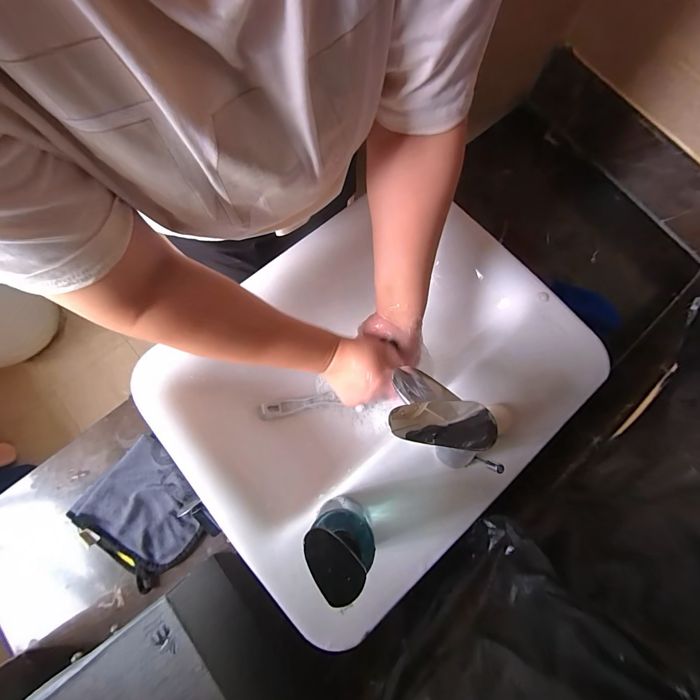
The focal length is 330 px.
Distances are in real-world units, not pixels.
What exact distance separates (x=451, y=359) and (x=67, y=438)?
1550 mm

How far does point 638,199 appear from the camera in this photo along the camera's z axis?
0.64m

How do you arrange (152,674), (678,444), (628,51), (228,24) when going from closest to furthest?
1. (228,24)
2. (678,444)
3. (152,674)
4. (628,51)

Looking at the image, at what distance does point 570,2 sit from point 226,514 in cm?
96.8

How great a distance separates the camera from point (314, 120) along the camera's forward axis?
0.22 metres

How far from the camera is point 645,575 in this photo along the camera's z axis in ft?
0.74

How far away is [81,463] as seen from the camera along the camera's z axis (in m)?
0.50

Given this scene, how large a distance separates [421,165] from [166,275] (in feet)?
0.84

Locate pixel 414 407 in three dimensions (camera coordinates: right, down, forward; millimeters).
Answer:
(76, 68, 390)

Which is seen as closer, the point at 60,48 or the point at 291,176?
the point at 60,48

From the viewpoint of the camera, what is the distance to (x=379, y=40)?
214mm

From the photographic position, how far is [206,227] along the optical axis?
0.938ft

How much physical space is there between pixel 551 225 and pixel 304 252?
1.877ft

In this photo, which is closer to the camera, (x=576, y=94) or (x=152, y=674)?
(x=152, y=674)

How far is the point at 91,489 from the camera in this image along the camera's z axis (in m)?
0.48

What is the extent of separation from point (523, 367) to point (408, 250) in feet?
0.80

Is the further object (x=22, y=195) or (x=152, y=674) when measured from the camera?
(x=152, y=674)

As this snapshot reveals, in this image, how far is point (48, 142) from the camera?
17.6cm

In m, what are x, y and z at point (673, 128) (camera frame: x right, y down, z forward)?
(0.543, -0.372, 0.555)

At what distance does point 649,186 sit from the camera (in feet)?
2.04

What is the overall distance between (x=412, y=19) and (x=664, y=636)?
0.39 meters

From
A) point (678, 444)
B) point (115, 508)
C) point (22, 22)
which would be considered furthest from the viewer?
point (115, 508)

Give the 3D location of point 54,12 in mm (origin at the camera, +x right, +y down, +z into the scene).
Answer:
(-121, -139, 136)
